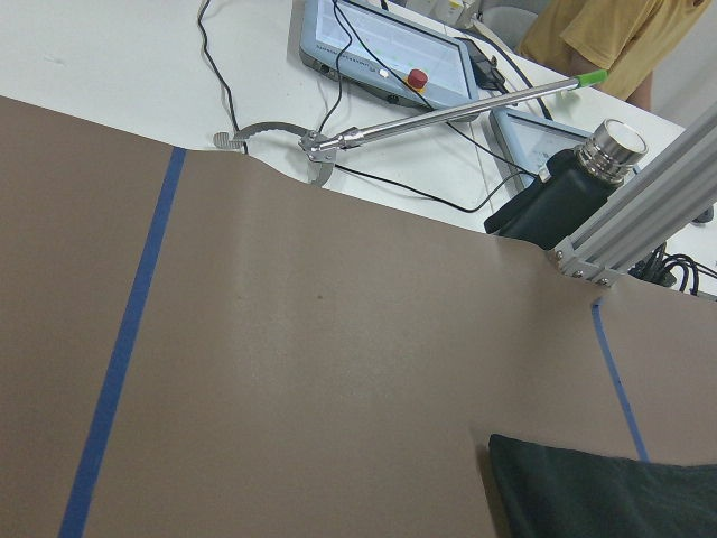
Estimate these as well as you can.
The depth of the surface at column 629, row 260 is 50 cm.
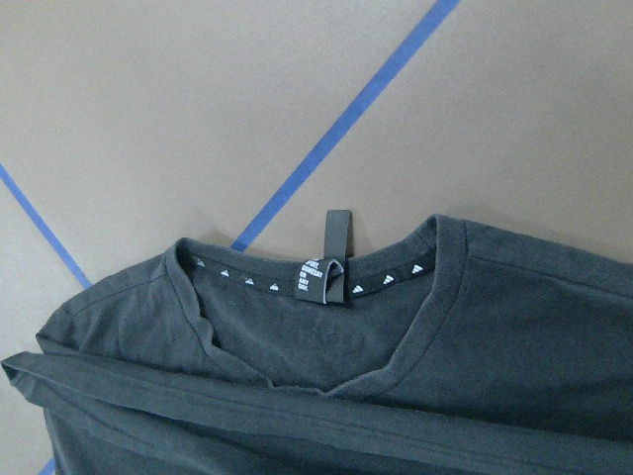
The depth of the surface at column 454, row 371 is 26 cm.
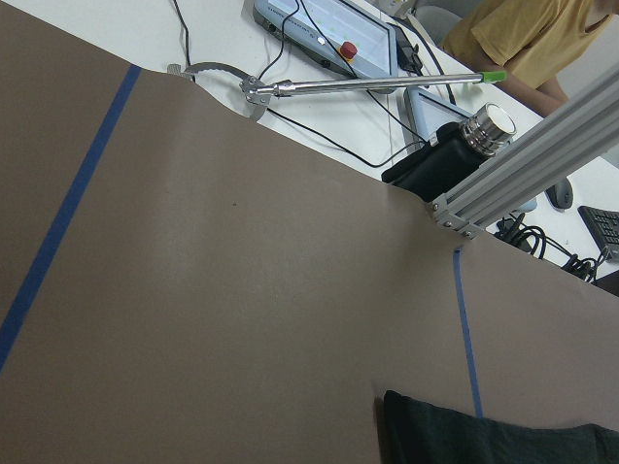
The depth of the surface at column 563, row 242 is 95 cm.
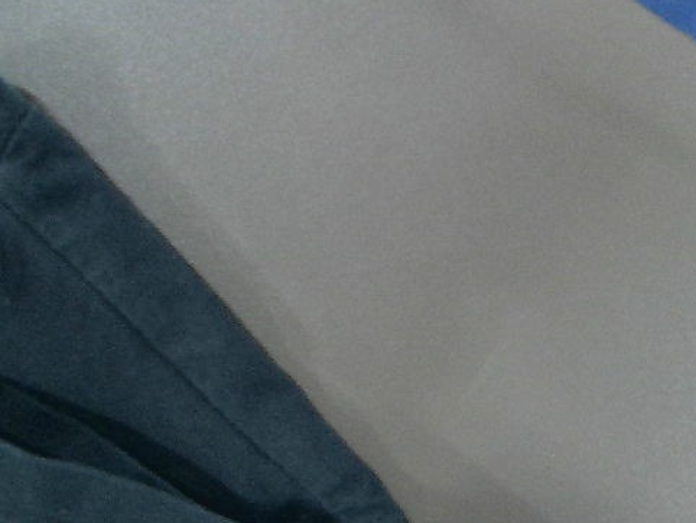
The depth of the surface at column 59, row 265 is 15 cm.
